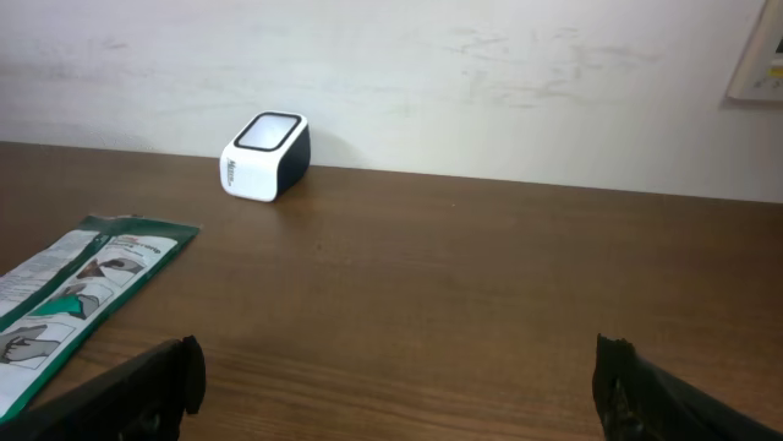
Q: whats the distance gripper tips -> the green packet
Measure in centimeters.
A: 38.2
